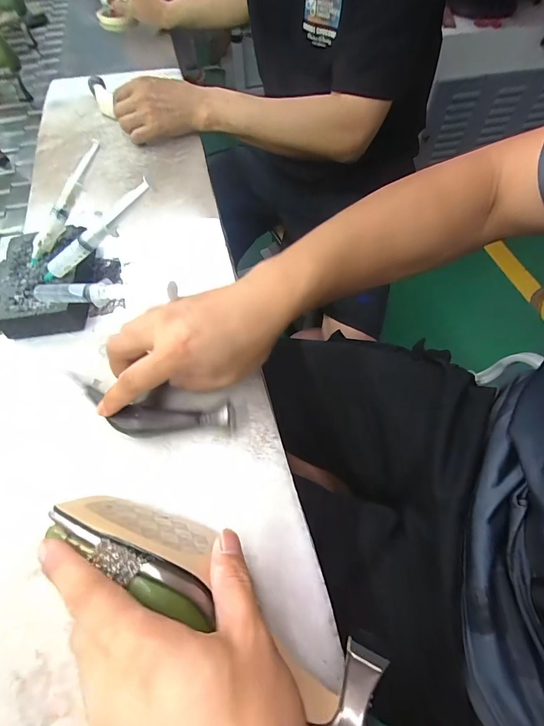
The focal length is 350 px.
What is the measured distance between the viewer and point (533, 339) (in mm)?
1359

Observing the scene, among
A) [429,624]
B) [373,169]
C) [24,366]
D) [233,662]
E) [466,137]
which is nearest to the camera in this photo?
[233,662]

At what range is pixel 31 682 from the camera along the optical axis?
227 millimetres

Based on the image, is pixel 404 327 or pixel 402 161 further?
pixel 404 327

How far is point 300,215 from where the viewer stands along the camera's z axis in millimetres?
860

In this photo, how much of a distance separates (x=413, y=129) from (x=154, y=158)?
1.689 feet

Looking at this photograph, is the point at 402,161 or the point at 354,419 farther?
the point at 402,161

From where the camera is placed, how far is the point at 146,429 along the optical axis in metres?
0.296

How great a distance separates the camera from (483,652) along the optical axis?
0.289m

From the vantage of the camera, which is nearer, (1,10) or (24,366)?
(24,366)

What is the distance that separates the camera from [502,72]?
3.555 feet

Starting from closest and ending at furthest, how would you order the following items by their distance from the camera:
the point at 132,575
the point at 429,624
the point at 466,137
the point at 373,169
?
1. the point at 132,575
2. the point at 429,624
3. the point at 373,169
4. the point at 466,137

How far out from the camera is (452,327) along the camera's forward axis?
137.5 centimetres

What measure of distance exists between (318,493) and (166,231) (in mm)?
405

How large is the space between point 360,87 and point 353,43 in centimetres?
11.3

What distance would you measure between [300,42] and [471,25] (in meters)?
0.842

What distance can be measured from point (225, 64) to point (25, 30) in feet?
5.423

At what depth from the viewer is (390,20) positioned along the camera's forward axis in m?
0.474

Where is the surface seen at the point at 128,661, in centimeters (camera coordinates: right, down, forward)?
(-6.3, 13.0, 15.5)

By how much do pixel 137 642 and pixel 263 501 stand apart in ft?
0.455

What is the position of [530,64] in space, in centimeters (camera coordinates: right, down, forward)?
(78.2, -90.3, 107.3)

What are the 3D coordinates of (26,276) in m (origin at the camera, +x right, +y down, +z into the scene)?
(-0.257, -0.091, 0.371)

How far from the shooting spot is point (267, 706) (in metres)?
0.151
